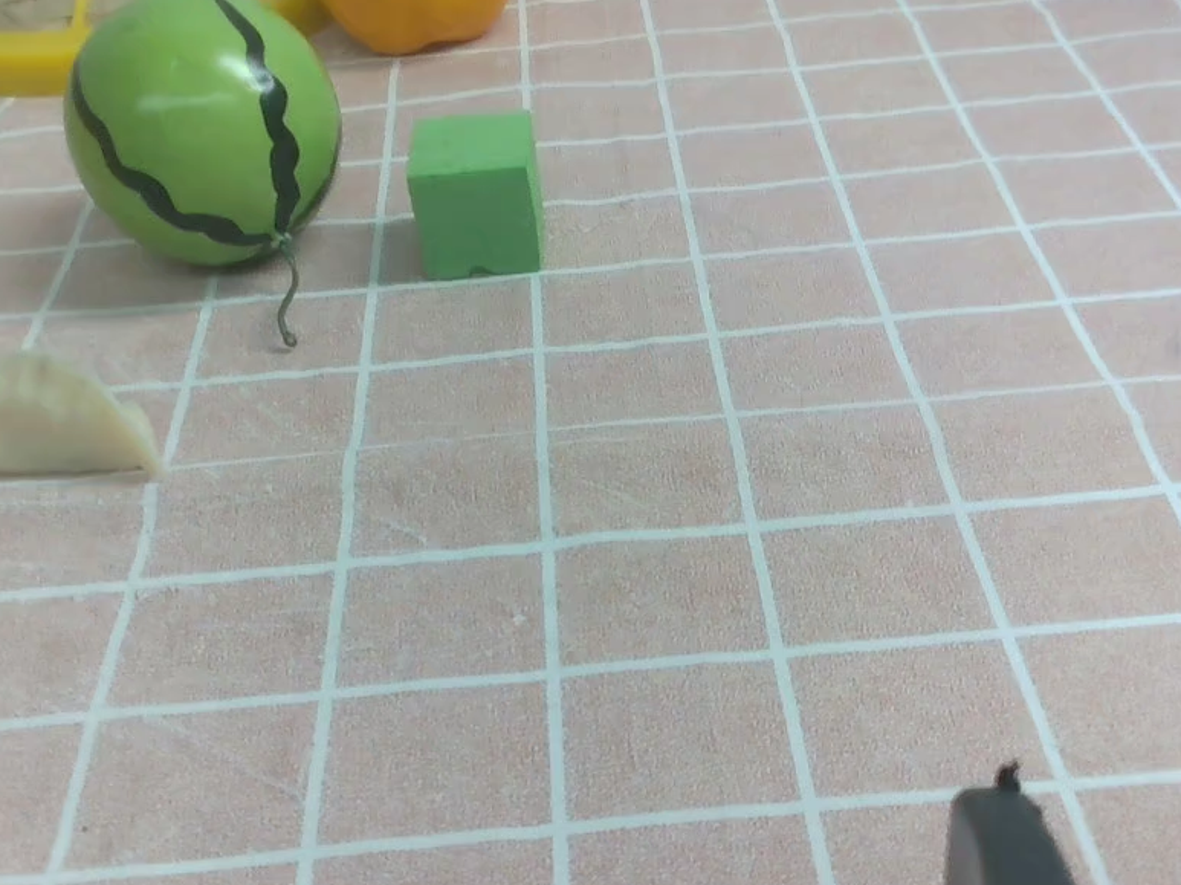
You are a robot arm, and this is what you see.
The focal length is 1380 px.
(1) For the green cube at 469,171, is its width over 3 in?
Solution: No
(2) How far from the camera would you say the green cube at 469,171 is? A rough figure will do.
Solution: It's about 0.39 m away.
